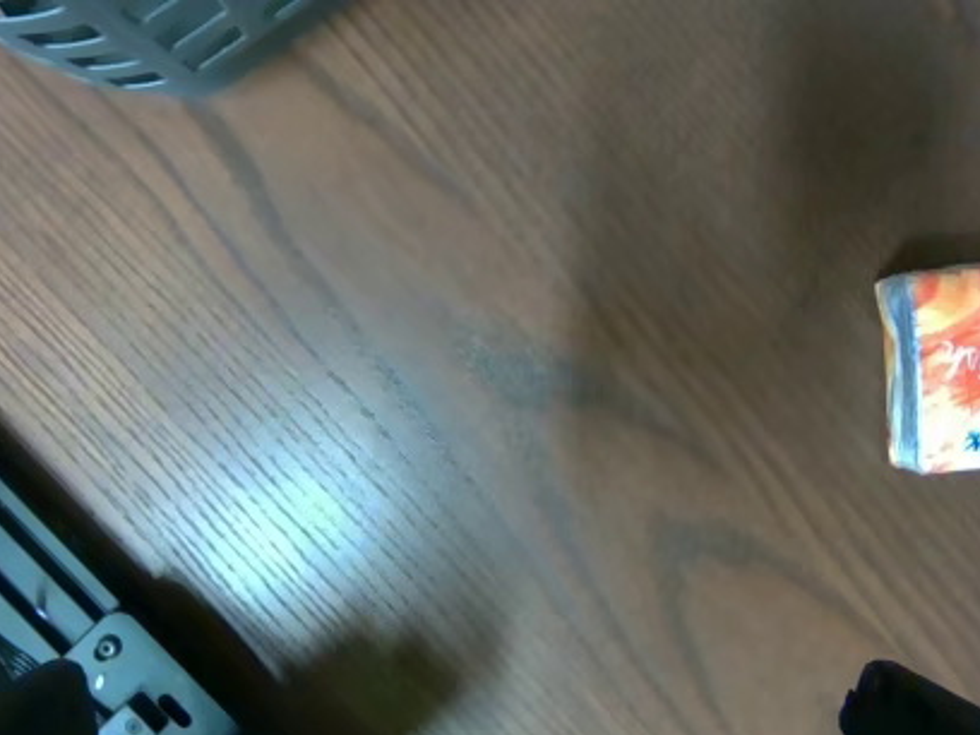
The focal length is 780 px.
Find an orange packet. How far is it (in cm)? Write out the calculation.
Position in the image: (966, 315)
Opposite edges: (960, 269), (979, 467)
Apparent span = sqrt((979 - 960)^2 + (467 - 269)^2) = 199 px
Physical span: about 7.1 cm
Depth = focal length * physical span / apparent span = 780 * 7.1 / 199 = 27.8 cm
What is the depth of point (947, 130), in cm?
29.6
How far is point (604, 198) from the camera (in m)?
0.304
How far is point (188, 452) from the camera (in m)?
0.320
